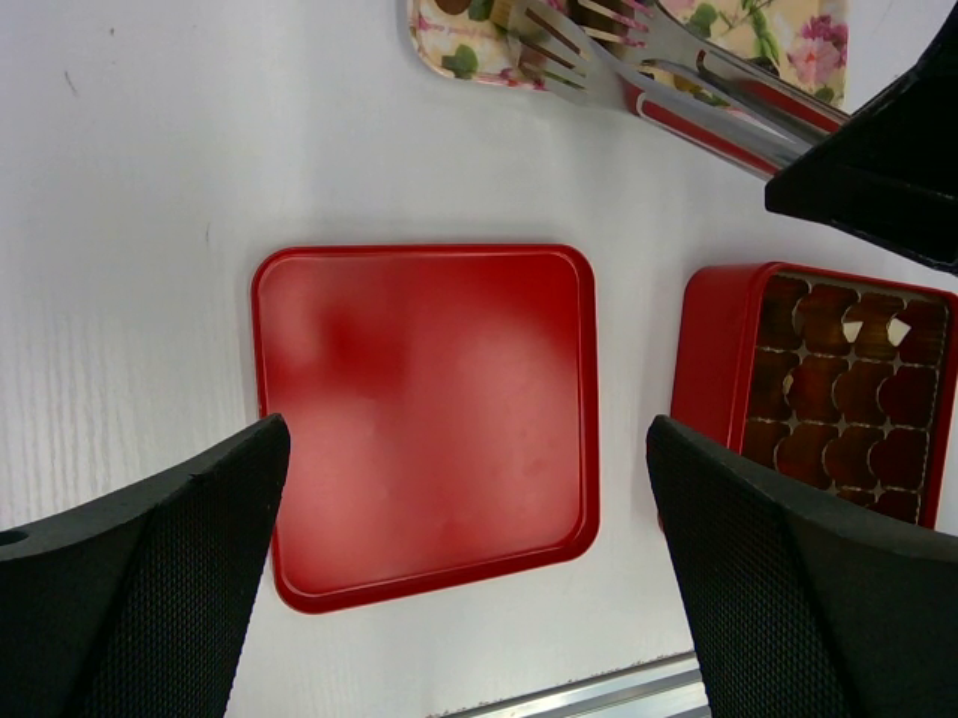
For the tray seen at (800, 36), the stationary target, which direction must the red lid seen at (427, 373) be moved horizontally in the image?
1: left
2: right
2
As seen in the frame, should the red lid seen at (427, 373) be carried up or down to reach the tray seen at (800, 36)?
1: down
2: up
2
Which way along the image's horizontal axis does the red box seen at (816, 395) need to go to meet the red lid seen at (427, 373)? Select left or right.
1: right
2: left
2
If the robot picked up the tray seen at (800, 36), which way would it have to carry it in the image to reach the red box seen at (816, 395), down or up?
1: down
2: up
1
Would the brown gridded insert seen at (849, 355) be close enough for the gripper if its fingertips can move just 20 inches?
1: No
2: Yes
2
